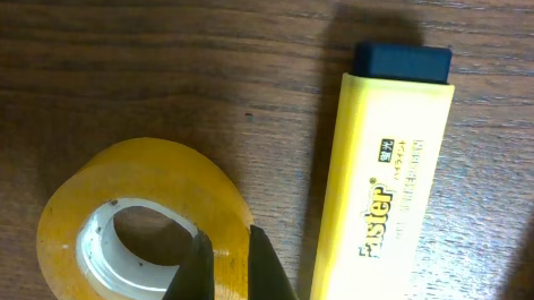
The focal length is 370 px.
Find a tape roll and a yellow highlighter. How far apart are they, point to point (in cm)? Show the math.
Tape roll: at (149, 173), depth ≈ 9.0 cm
Yellow highlighter: at (396, 93), depth ≈ 8.6 cm
Difference across the image ≈ 6.2 cm
Depth difference = 9.0 − 8.6 = 0.4 cm
Distance = √(difference across the image² + depth difference²) = √(6.2² + 0.4²) = 6.2 cm
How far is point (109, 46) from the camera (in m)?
0.10
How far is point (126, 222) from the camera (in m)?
0.11
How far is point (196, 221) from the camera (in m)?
0.09
